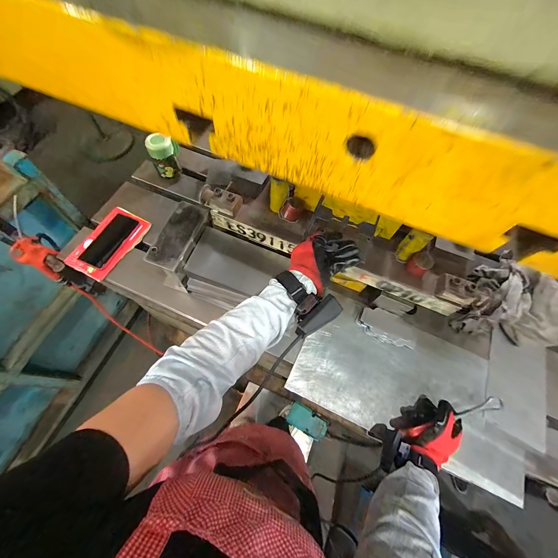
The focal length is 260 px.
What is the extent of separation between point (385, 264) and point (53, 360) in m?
1.350

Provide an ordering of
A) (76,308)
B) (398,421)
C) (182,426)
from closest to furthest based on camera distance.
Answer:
(182,426)
(398,421)
(76,308)

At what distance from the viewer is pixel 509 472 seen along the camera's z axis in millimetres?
526

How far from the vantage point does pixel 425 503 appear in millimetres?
372

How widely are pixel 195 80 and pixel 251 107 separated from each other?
48 mm

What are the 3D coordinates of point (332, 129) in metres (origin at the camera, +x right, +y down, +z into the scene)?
(0.039, -0.111, 0.191)

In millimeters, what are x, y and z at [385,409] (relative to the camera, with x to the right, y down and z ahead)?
(228, 281, 556)

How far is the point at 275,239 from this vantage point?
585 mm

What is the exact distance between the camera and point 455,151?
171 millimetres

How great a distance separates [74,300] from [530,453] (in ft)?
4.893

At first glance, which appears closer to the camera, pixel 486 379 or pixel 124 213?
pixel 486 379

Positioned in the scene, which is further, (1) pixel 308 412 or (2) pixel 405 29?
(1) pixel 308 412

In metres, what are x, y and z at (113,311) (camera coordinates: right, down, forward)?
(-0.911, 0.181, 1.422)

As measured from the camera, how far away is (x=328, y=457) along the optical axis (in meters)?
1.263

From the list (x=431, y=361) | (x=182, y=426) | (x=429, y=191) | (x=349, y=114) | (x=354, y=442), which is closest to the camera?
(x=349, y=114)

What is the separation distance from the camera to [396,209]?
0.748 feet

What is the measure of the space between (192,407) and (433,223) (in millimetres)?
307

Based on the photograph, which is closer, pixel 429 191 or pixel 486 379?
pixel 429 191

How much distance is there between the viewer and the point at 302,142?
210 mm

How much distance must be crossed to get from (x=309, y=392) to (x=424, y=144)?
519 millimetres

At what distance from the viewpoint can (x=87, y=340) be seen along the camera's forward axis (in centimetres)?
124.9

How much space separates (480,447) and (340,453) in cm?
92.9

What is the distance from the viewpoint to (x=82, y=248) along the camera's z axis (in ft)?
2.197
